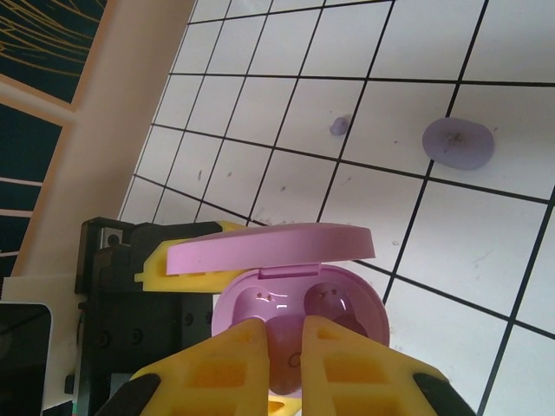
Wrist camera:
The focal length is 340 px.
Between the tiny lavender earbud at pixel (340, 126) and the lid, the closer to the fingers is the lid.
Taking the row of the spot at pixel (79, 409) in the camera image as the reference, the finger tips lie above it.
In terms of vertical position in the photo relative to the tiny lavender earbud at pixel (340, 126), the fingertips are further down.
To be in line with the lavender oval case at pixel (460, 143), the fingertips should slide 15.6 cm to the right.
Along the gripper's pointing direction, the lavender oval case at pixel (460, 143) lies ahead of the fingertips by 22.4 cm.
